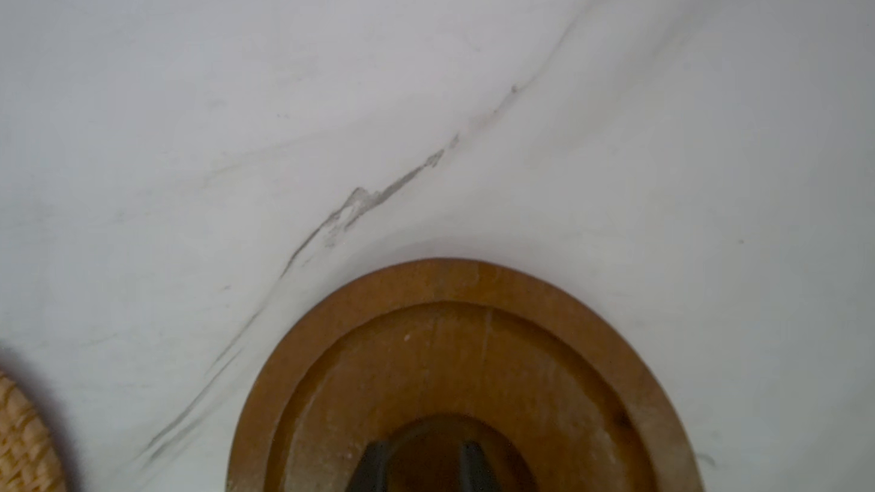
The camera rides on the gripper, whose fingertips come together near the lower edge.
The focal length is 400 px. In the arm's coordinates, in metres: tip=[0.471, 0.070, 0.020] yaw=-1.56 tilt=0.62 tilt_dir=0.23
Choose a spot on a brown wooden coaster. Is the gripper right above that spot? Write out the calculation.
Brown wooden coaster: pixel (469, 360)
Spot straight below the gripper: (423, 473)
Offset right in the picture ~ 0.011 m
Offset up in the picture ~ 0.025 m
Picture right, in the arm's axes = (cos(yaw), sin(yaw)) = (cos(-1.56), sin(-1.56)) = (0.011, -1.000)
Picture up, in the arm's axes = (-sin(yaw), cos(yaw)) = (1.000, 0.011)
Move = offset right * picture right + offset up * picture up = 0.011 * (0.011, -1.000) + 0.025 * (1.000, 0.011) = (0.025, -0.011) m
New position = tip + move = (0.471, 0.070) + (0.025, -0.011) = (0.496, 0.059) m
Length of the move = sqrt(0.025**2 + (-0.011)**2) = 0.027 m
Lined up (within 0.02 m)? 0.027 >= 0.02, so no
